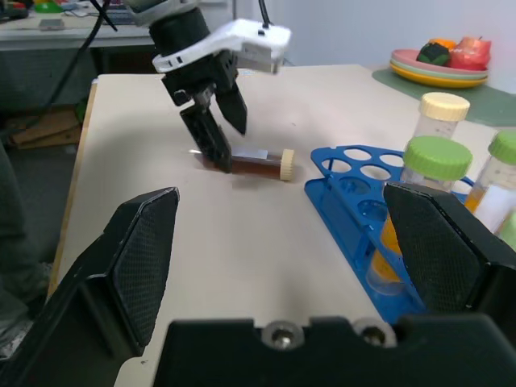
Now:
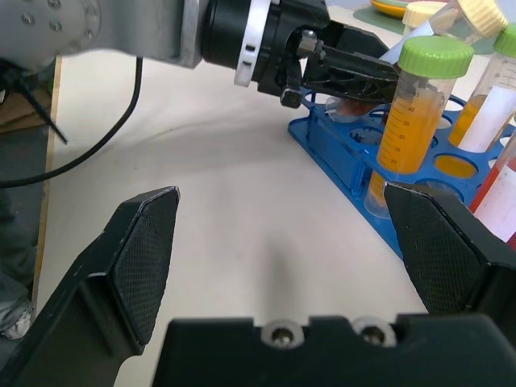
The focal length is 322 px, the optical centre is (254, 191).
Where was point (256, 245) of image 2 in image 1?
[260, 307]
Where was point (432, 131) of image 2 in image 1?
hidden
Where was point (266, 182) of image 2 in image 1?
[274, 242]
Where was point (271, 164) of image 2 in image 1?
[281, 224]
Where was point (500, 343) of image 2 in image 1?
on the gripper
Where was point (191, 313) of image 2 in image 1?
hidden
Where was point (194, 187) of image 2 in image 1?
[206, 240]
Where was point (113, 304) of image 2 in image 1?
on the gripper
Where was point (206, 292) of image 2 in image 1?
hidden
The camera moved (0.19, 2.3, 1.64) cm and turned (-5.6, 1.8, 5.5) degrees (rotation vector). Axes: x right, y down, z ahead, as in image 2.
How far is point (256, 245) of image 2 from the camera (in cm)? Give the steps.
In image 1: (260, 307)
Lens distortion: small
With the camera's turn undone = (260, 307) rotated by (5.6, -1.8, -5.5) degrees = (259, 272)
Parallax in y = 272 - 245 = 27 px
Pixels from centre = 272 - 191 = 81 px
Depth = (focal length * move down - pixels from centre * move ahead) / parallax = (322 * 2.3 - 81 * 1.64) / 27 = (740.6 - 132.84) / 27 = 607.76 / 27 = 22.5 cm
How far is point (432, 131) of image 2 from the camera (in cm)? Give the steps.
In image 1: hidden, so can't triangulate
Depth by eye: about 18.3 cm
